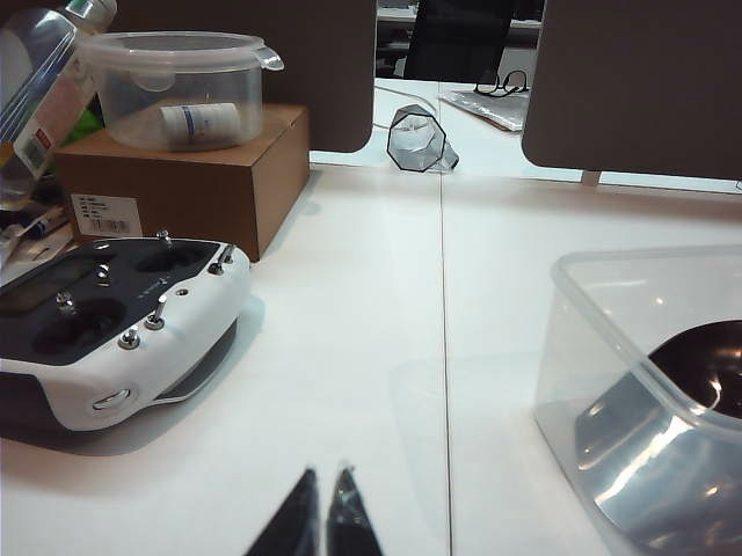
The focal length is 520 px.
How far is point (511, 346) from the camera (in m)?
0.396
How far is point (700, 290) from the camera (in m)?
0.322
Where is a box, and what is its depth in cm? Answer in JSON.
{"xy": [233, 196], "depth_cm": 45.7}
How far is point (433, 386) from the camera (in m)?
0.352
